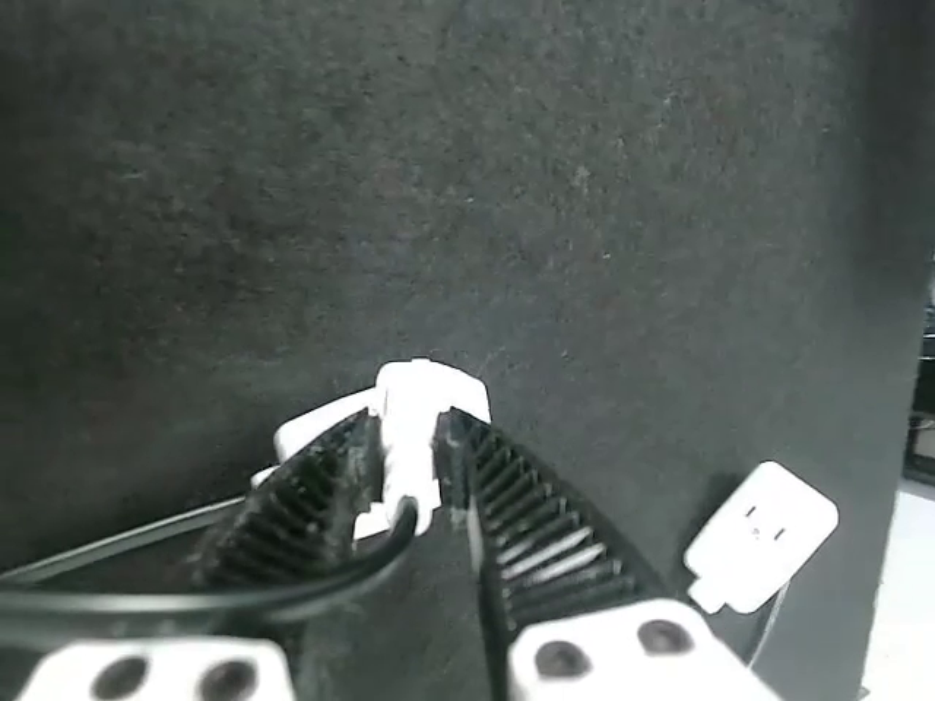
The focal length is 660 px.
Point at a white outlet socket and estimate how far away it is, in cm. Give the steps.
Position in the image: (760, 536)
Opposite edges: (700, 605), (808, 484)
Size in pixels = √((808 - 700)² + (605 - 484)²) = 162 px
Actual size ≈ 5.8 cm
Depth = focal length × actual size / size in pixels = 660 × 5.8 / 162 = 23.6 cm
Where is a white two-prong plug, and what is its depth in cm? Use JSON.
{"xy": [425, 389], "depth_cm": 13.6}
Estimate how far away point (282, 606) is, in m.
0.082
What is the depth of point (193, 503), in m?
0.151
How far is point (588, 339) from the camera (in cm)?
20.6
